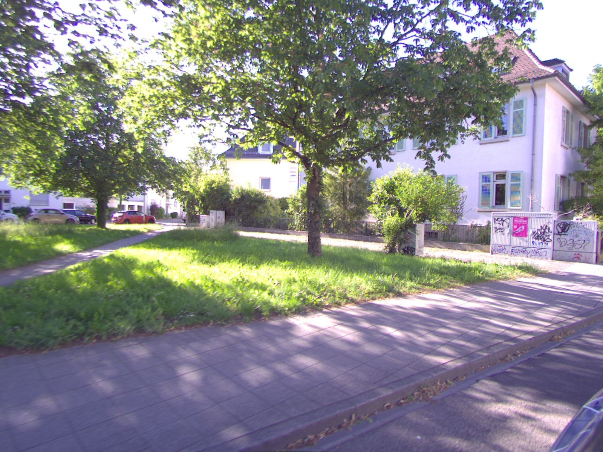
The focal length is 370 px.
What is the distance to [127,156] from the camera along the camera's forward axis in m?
25.8

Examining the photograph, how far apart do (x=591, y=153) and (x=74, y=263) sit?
22.7 metres

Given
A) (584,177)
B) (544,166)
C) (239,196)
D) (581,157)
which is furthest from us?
(239,196)

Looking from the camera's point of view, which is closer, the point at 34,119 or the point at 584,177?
the point at 34,119

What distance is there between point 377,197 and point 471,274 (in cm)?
1170

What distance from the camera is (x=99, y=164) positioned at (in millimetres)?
21400

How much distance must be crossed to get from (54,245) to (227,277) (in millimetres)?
8114

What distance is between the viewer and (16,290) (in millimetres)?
5367

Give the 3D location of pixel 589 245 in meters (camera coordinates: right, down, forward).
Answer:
(9.48, 0.62, 12.51)

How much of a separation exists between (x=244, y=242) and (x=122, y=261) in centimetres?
720

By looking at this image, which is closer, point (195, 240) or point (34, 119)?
point (34, 119)

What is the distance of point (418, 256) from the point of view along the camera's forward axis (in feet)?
38.3

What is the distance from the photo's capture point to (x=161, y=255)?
10.0 meters

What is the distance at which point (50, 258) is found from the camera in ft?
33.0

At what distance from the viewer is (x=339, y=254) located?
11.9 metres

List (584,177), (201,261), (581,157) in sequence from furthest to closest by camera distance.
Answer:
1. (581,157)
2. (584,177)
3. (201,261)

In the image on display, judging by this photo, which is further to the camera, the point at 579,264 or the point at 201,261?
the point at 579,264

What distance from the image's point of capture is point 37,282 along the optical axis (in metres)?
5.74

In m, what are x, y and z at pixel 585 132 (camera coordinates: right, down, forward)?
(17.05, -5.44, 22.71)

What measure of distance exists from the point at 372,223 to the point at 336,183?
5.30 metres

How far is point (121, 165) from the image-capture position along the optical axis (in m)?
26.3

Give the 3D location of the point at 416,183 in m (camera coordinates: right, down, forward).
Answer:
(3.74, -1.34, 12.29)

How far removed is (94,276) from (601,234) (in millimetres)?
14902
